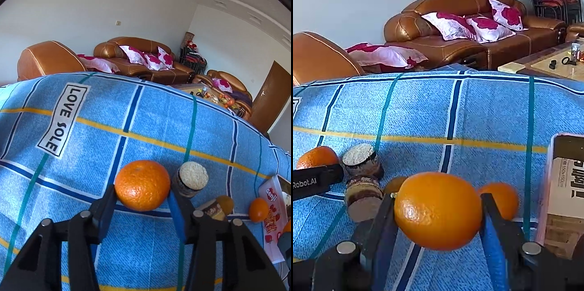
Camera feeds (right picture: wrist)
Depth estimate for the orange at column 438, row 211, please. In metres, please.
It's 0.097 metres away.

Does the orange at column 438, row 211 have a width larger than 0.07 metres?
nope

